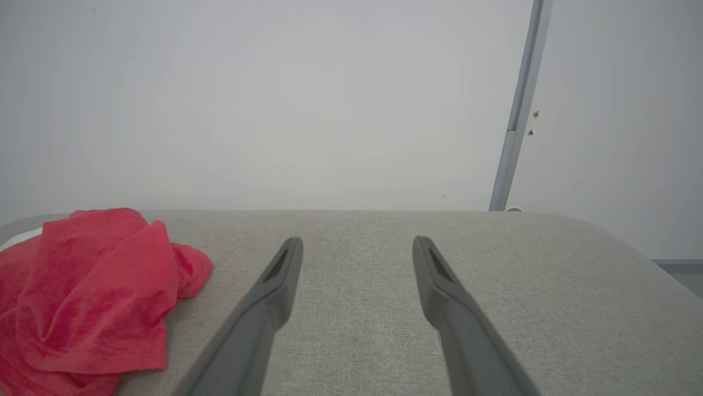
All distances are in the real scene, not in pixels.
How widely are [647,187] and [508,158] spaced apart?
366 mm

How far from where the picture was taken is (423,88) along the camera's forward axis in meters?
0.515

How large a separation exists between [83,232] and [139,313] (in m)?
0.100

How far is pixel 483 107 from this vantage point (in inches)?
20.63

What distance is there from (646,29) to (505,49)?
0.317 meters

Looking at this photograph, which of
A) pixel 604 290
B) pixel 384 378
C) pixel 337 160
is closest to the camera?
pixel 384 378

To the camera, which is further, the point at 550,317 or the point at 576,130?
the point at 576,130

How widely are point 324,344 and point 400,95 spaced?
0.449m

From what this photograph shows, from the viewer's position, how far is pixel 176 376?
7.98 inches

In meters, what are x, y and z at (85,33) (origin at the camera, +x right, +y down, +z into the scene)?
(-0.497, -0.306, 0.483)

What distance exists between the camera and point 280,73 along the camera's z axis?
0.510m

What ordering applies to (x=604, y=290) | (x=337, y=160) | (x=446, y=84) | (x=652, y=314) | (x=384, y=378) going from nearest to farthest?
(x=384, y=378)
(x=652, y=314)
(x=604, y=290)
(x=446, y=84)
(x=337, y=160)

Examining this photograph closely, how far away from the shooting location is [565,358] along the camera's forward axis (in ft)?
0.669

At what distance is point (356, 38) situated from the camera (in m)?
0.483

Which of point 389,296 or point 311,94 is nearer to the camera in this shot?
point 389,296

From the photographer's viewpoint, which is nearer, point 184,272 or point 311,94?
point 184,272

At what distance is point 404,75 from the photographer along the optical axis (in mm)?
507

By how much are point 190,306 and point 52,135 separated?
645mm

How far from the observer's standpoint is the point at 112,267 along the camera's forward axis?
0.214 metres

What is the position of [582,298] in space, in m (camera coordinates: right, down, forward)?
(0.226, 0.099, 0.259)

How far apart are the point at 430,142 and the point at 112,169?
70.3cm

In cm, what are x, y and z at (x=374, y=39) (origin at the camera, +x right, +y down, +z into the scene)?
(4.2, -28.0, 48.4)

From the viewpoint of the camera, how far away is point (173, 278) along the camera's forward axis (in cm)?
23.4
